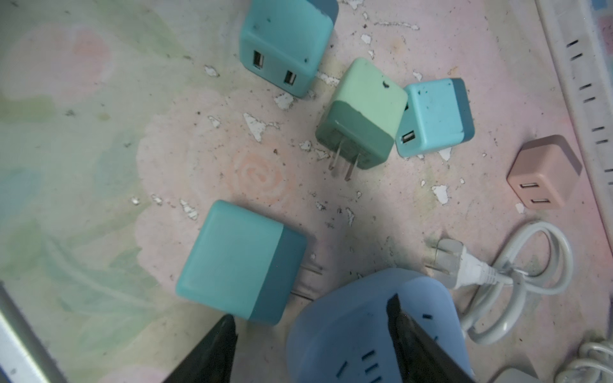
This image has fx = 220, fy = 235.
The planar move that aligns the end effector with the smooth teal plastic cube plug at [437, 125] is 8 cm to the right and 7 cm up.
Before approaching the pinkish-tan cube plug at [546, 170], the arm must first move 18 cm to the right and 3 cm up.
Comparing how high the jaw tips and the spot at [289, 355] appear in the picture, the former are higher.
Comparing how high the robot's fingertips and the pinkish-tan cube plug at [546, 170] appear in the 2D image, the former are lower.
